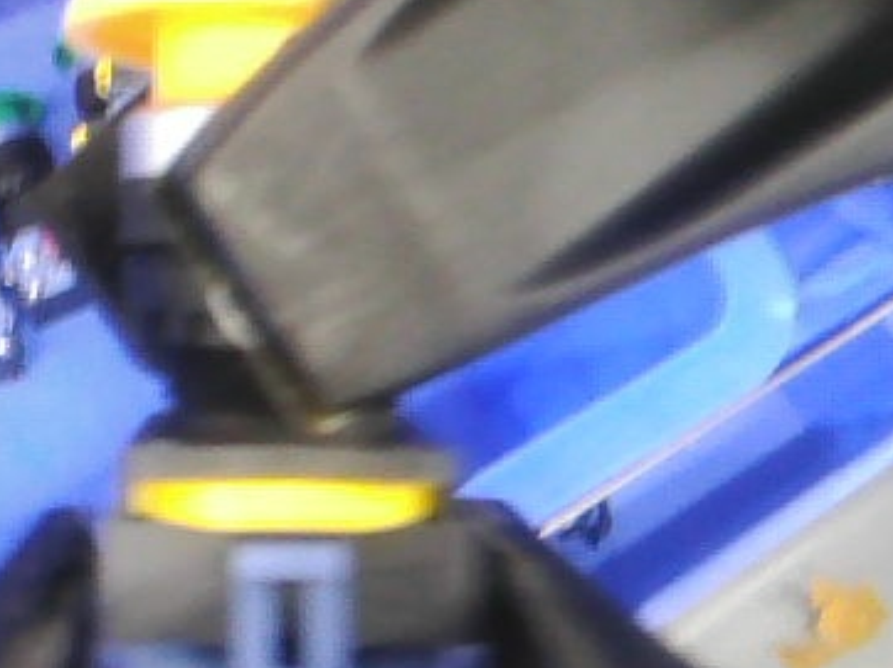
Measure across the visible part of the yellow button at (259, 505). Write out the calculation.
True size ≈ 2.6 cm
Endpoints: (127, 505), (440, 505)
Size in the image = 440 - 127 = 313 px
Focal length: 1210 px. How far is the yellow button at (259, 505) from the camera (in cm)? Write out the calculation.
Distance = focal length * true size / size in the image = 1210 * 2.6 / 313 = 10.1 cm
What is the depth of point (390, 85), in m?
0.085
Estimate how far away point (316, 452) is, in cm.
10.0
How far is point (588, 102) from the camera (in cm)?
8.9
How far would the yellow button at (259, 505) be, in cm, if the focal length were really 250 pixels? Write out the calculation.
Distance = focal length * true size / size in the image = 250 * 2.6 / 313 = 2.1 cm
